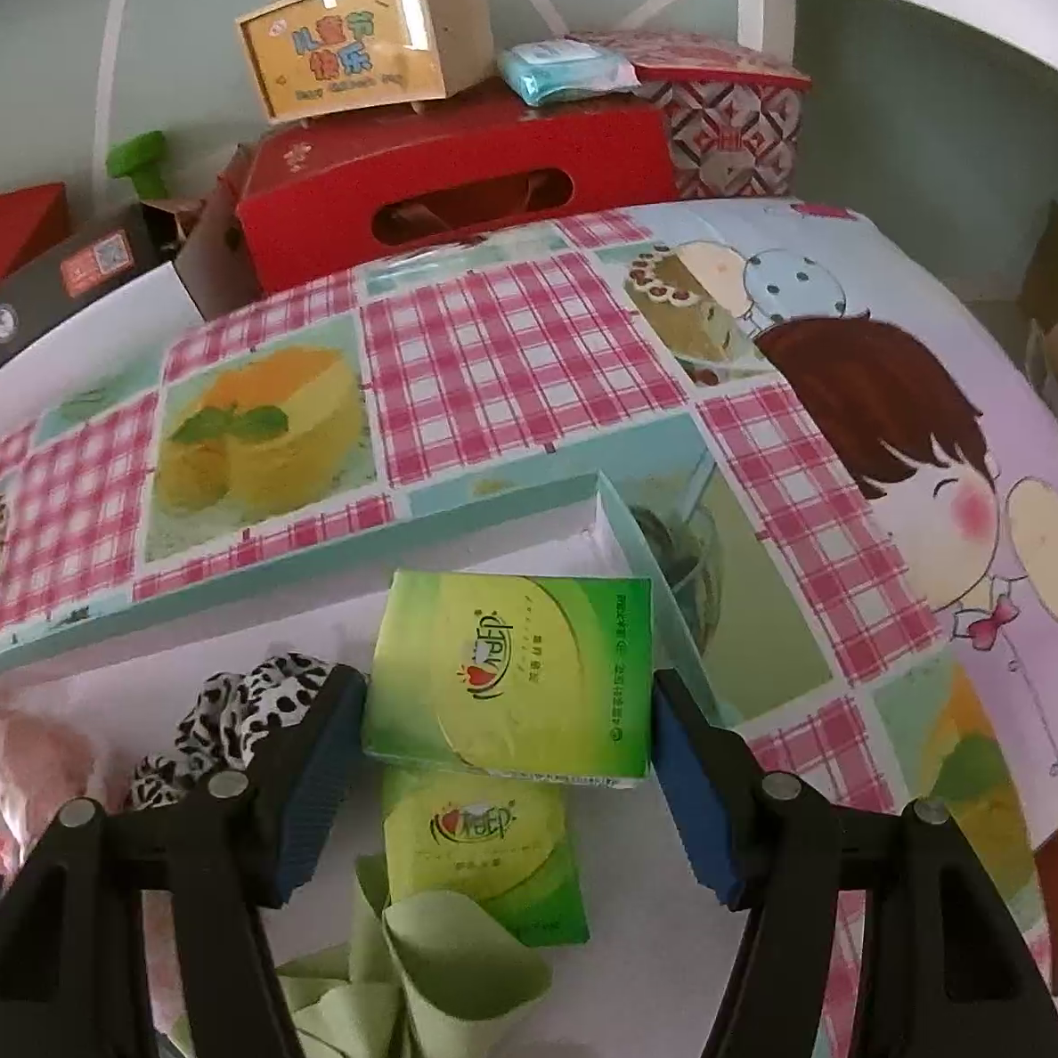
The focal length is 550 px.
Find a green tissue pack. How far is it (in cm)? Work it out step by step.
Location: (495, 674)
Edge pixels: (372, 672), (650, 682)
Span in the image = √((650 - 372)² + (682 - 672)²) = 278 px
Actual span ≈ 6.2 cm
Distance from the camera = focal length · actual span / span in the image = 550 · 6.2 / 278 = 12.3 cm
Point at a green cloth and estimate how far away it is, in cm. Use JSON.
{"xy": [426, 980], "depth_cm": 9.1}
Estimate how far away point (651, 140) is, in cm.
33.3
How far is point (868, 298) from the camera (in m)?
0.22
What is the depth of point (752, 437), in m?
0.19
